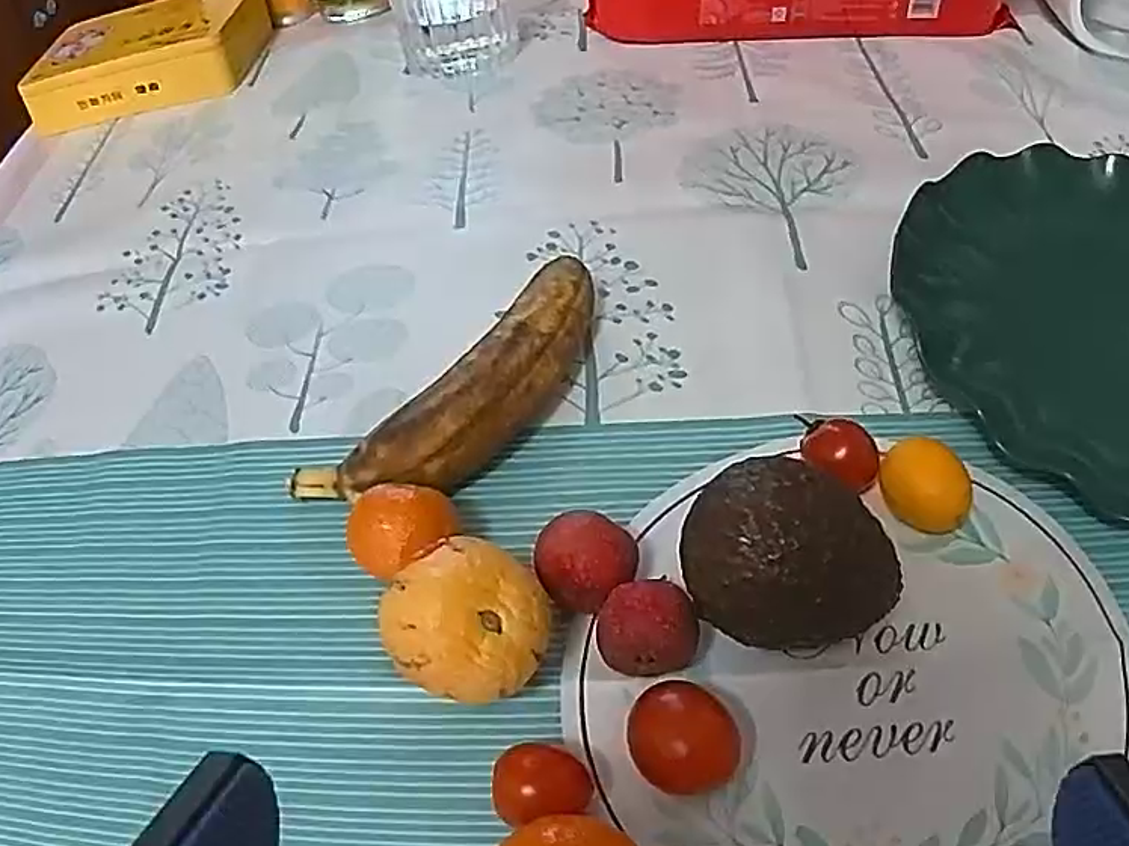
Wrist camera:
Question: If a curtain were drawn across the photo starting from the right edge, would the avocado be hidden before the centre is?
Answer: yes

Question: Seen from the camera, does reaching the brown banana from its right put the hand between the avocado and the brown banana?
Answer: yes

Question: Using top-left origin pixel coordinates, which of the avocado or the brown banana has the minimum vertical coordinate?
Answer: the brown banana

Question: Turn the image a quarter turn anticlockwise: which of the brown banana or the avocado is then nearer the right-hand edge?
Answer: the avocado

